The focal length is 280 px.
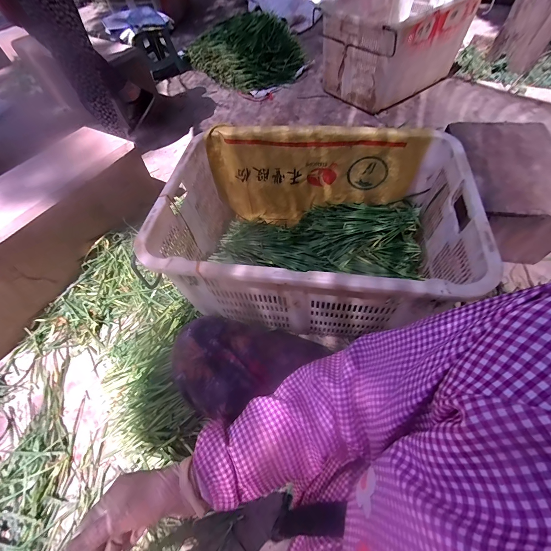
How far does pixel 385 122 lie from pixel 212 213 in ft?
3.430

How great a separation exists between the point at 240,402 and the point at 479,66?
79.95 inches

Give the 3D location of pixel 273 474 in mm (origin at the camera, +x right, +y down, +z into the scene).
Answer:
(-2, 222, 310)

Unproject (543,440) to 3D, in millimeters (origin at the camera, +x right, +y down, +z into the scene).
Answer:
(115, 71, 119)

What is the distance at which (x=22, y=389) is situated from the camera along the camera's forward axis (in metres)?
0.789

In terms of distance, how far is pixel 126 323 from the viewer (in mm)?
855

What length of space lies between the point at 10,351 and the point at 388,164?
1.245 m

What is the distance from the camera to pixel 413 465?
18.2cm

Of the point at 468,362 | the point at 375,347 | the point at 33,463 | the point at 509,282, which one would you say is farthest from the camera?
the point at 509,282

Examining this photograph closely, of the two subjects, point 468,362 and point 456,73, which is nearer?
point 468,362

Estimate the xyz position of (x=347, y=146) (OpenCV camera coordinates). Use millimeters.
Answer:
(192, -341, 735)

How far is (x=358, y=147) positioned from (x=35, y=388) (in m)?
1.117

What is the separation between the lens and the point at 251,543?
570mm

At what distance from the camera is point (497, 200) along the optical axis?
76.8 centimetres

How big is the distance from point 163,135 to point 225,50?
65.9cm

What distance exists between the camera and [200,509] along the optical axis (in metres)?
0.285

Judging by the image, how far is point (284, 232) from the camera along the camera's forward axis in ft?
3.086

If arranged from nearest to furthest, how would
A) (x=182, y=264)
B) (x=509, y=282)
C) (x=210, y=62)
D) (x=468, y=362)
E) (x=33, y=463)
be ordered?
(x=468, y=362) < (x=182, y=264) < (x=33, y=463) < (x=509, y=282) < (x=210, y=62)

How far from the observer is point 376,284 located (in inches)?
18.26

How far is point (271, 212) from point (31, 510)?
97.9 cm

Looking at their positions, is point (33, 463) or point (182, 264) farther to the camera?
point (33, 463)

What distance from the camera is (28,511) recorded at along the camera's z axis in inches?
24.18

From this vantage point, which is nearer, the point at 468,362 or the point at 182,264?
the point at 468,362
